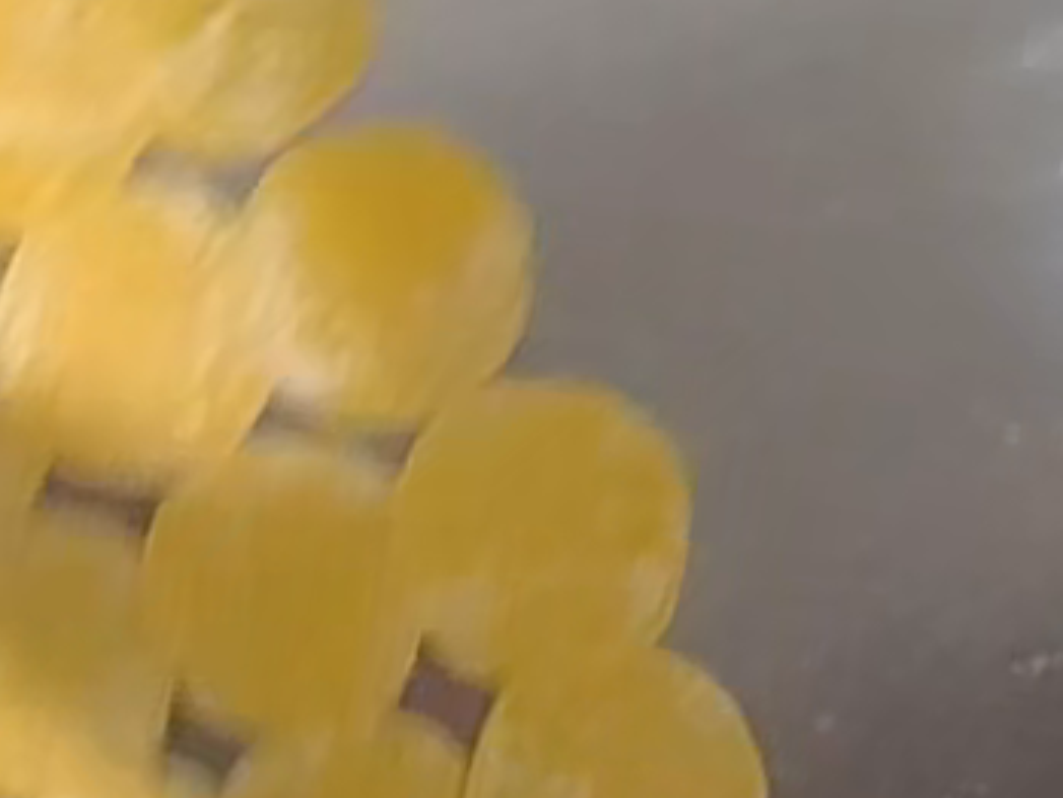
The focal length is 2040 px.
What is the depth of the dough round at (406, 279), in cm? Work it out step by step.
Endpoints: (387, 125), (387, 434)
Real size ~ 8.7 cm
Apparent size = 434 - 125 = 309 px
Distance from the camera = focal length * real size / apparent size = 2040 * 8.7 / 309 = 57.4 cm
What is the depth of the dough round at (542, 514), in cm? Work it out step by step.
Endpoints: (506, 381), (506, 679)
Real size ~ 8.4 cm
Apparent size = 679 - 381 = 298 px
Distance from the camera = focal length * real size / apparent size = 2040 * 8.4 / 298 = 57.5 cm
